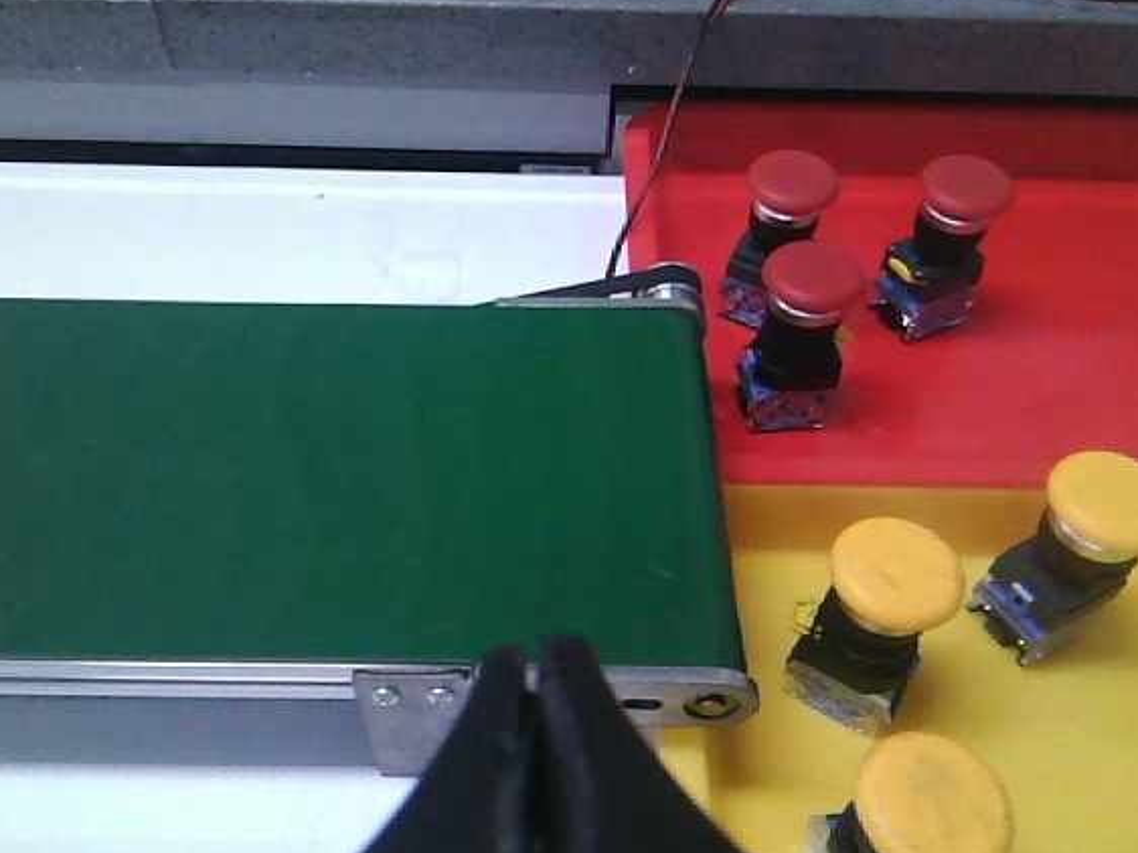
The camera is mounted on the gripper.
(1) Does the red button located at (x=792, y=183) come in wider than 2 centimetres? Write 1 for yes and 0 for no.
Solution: 1
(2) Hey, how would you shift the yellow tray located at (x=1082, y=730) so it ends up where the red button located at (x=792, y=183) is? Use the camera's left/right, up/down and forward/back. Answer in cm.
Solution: Left: 7.8 centimetres, up: 20.4 centimetres, forward: 7.2 centimetres.
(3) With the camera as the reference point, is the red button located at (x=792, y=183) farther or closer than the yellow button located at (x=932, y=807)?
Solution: Farther.
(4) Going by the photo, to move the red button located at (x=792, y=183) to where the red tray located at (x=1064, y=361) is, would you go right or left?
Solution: Right.
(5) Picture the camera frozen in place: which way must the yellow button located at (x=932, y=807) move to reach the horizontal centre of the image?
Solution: Left.
